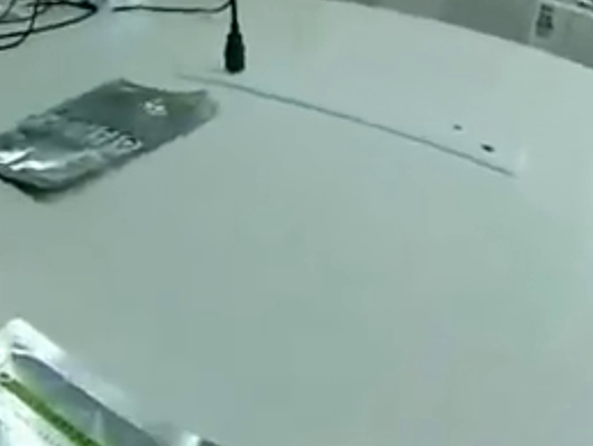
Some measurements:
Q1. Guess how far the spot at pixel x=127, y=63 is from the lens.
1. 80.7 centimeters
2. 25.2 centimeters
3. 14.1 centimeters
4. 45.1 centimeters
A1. 4

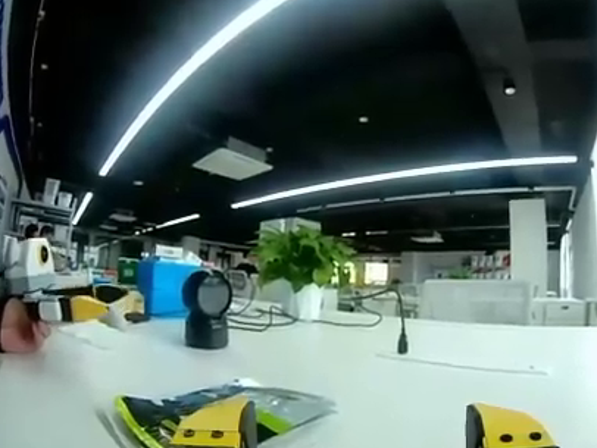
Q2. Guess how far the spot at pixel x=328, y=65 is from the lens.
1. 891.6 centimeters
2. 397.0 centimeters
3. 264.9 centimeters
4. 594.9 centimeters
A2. 3

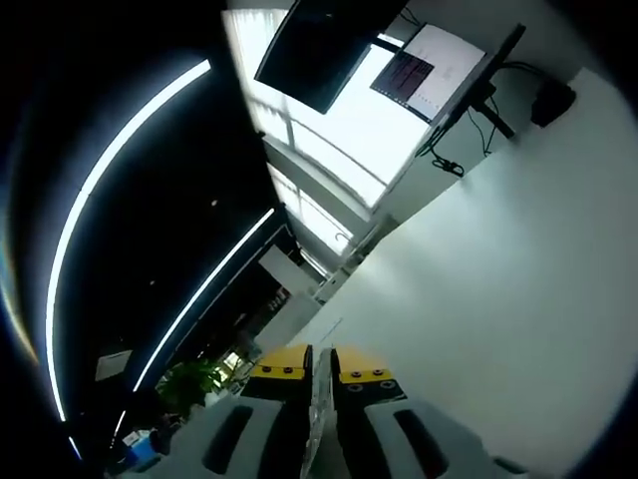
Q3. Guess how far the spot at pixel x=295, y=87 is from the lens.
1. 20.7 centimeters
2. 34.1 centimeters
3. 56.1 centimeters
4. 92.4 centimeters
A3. 3

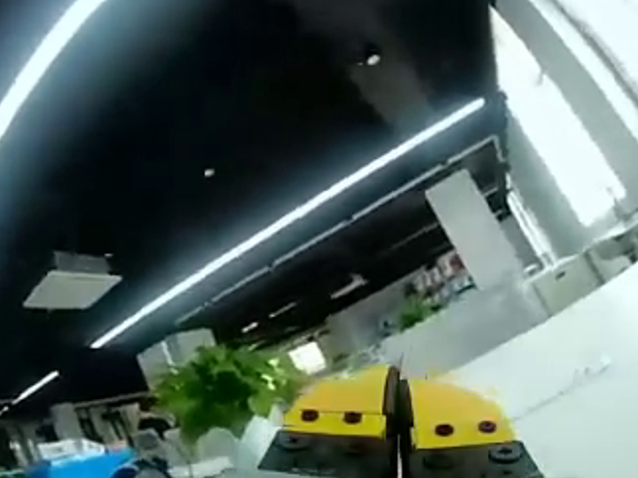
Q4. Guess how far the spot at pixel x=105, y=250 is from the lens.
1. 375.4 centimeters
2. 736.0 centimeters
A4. 1

